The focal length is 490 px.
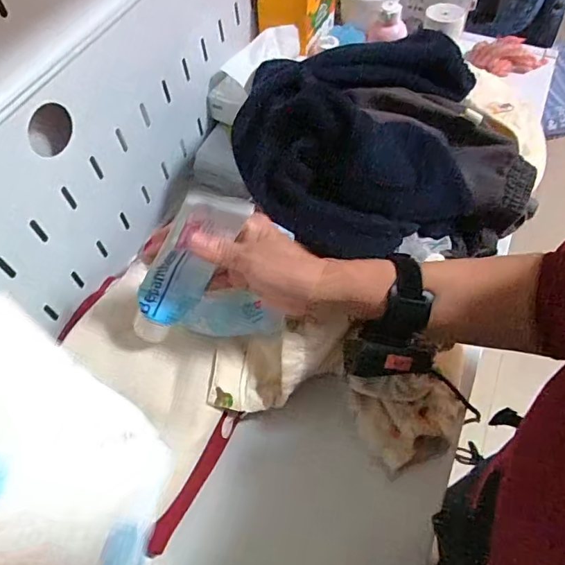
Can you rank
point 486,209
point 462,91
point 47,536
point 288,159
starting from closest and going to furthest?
point 47,536, point 288,159, point 486,209, point 462,91

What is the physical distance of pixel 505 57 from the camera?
0.706 meters

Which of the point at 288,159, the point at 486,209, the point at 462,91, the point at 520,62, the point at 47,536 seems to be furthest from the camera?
the point at 520,62

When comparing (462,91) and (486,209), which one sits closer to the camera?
(486,209)

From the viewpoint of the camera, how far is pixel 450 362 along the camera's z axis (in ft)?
1.674

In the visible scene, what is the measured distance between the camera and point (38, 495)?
0.955ft

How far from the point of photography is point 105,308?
49.1 cm

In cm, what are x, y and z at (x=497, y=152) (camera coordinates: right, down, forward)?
(22.9, -13.8, 50.1)

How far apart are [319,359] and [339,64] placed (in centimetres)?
30.4

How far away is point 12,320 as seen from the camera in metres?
0.300

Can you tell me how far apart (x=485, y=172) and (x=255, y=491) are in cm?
40.7

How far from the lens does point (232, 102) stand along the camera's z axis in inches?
23.16

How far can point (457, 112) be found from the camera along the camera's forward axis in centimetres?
49.8

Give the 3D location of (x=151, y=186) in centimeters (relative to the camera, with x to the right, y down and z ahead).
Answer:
(-14.9, -11.1, 56.2)

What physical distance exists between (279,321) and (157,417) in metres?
0.139

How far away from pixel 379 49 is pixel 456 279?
0.975ft

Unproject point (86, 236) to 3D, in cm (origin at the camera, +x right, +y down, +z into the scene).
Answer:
(-19.5, -4.8, 50.0)

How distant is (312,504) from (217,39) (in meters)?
0.533

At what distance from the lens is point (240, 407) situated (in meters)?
0.463

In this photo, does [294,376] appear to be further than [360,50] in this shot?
No

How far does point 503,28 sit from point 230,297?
0.854 m

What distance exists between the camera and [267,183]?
0.454 m

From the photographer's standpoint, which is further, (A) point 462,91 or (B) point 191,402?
(A) point 462,91
